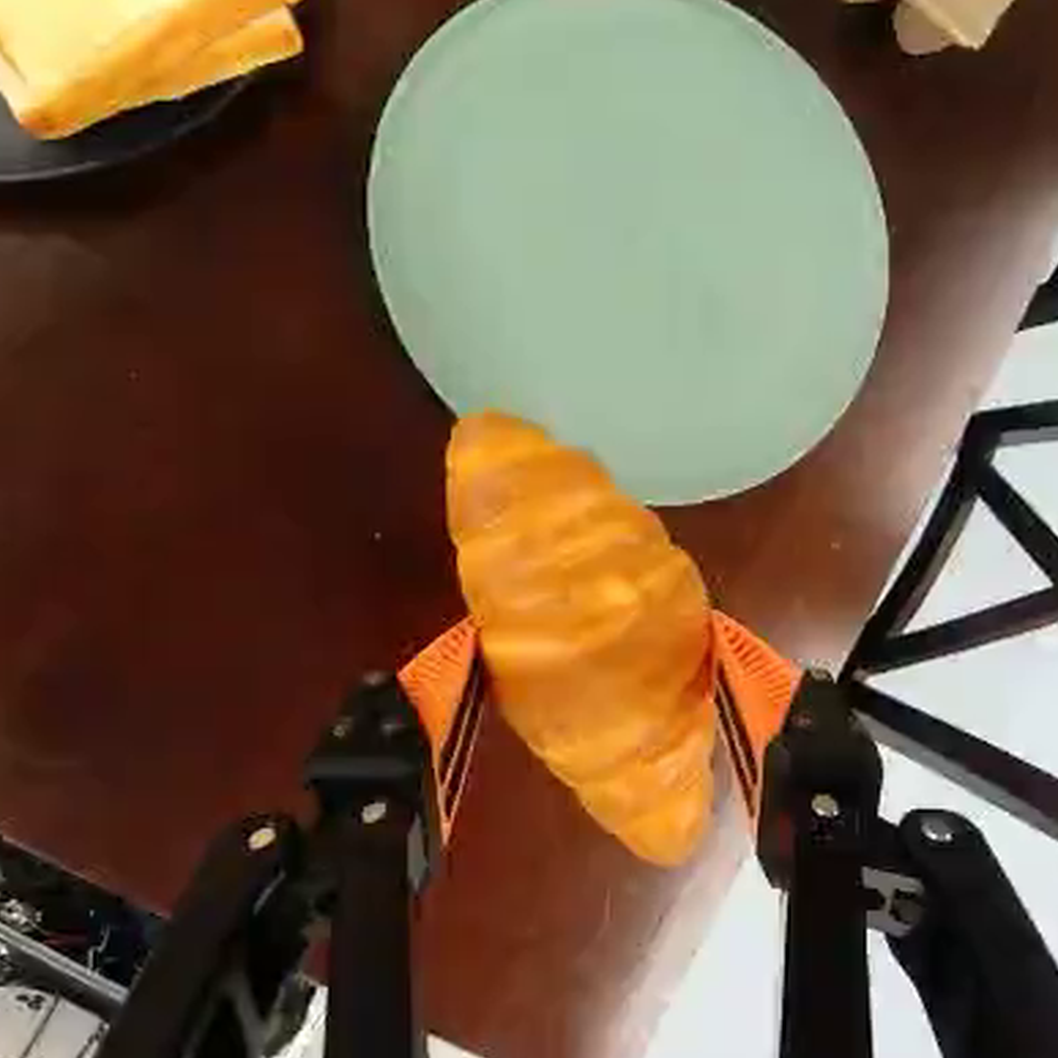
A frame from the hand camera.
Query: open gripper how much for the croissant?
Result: 2.4 inches
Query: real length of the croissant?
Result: 5.2 inches
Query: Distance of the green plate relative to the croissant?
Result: 8.5 inches
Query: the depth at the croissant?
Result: 6.6 inches
